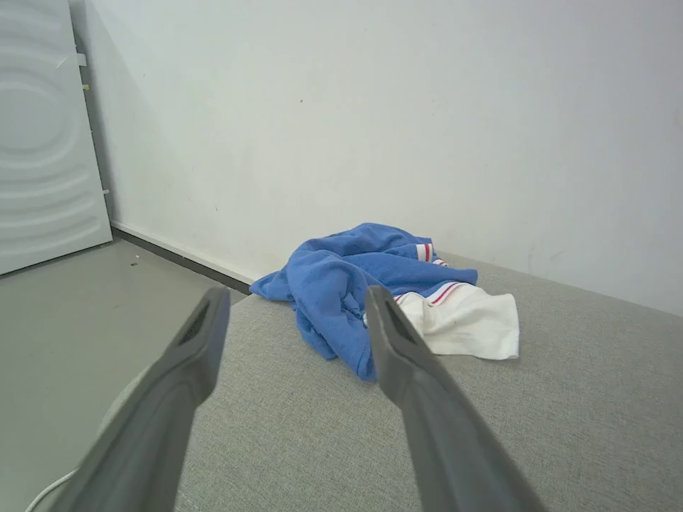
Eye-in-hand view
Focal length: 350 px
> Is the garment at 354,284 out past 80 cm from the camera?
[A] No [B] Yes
A
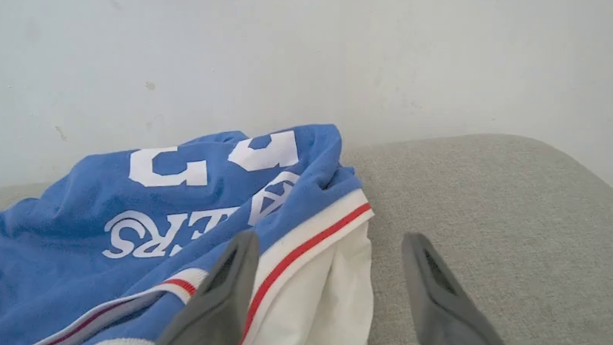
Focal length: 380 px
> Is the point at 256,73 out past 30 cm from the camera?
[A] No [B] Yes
B
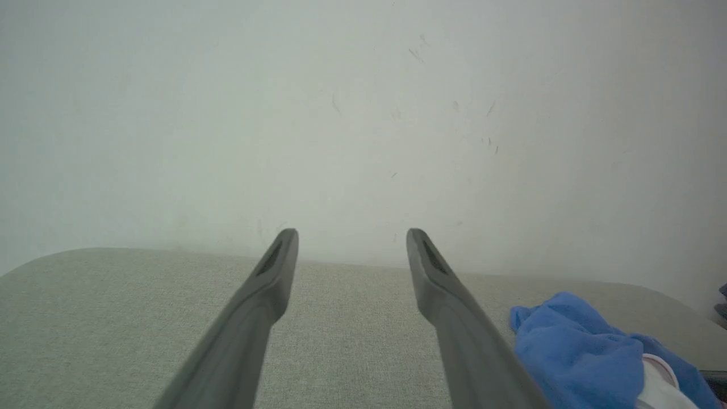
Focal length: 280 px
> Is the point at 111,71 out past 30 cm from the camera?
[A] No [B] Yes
B
